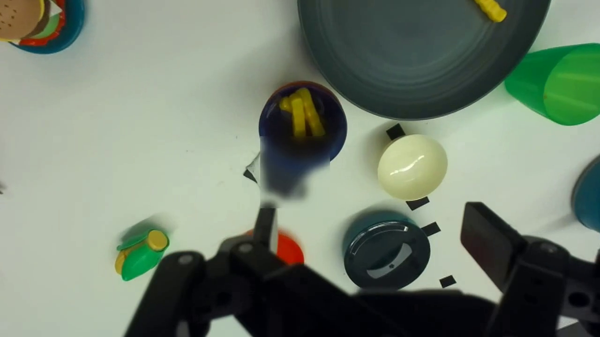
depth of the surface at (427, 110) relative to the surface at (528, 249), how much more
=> around 260 millimetres
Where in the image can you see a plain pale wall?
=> I can't tell, because I don't see any plain pale wall.
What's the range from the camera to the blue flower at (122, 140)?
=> I can't tell, because I don't see any blue flower.
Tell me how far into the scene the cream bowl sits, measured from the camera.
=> around 414 millimetres
